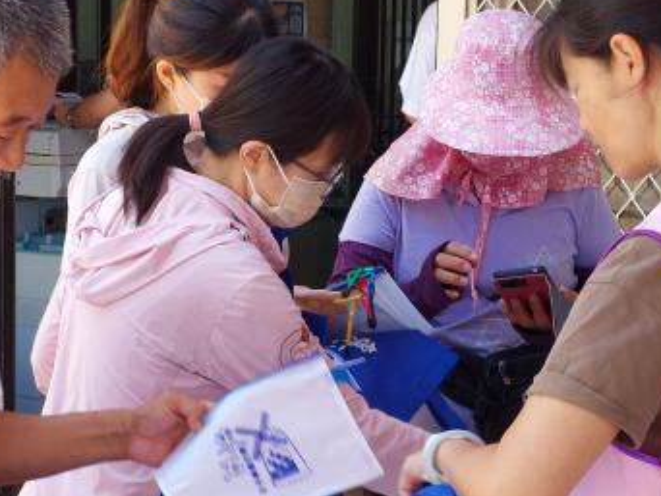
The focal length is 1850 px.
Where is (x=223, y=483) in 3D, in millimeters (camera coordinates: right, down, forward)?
(-121, 266, 2078)

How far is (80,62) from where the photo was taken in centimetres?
701

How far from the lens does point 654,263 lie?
1835 mm

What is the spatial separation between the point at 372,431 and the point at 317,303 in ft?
1.58

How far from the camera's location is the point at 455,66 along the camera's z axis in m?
3.39

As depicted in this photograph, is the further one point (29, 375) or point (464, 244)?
point (29, 375)

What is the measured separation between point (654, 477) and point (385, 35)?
6171 millimetres

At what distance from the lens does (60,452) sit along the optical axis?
2186 millimetres

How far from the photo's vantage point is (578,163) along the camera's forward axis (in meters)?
3.44

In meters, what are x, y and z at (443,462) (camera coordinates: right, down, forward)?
(0.12, 0.24, 2.02)

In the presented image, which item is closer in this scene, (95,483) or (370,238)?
(95,483)

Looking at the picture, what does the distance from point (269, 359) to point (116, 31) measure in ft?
5.84

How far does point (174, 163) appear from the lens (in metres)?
2.67

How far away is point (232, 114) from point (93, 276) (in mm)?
304

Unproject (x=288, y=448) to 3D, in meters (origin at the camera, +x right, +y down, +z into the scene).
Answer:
(-0.05, 0.22, 2.06)

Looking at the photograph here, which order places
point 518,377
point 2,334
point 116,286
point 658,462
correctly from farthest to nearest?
point 2,334 > point 518,377 > point 116,286 > point 658,462

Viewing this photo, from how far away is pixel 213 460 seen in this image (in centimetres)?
209

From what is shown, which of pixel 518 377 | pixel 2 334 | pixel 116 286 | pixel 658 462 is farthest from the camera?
pixel 2 334

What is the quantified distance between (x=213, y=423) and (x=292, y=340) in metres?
0.39

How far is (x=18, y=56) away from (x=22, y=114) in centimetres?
6

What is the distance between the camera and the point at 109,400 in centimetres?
252

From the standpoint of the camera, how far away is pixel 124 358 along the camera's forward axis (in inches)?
99.5

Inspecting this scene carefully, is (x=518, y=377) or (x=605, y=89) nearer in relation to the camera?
(x=605, y=89)
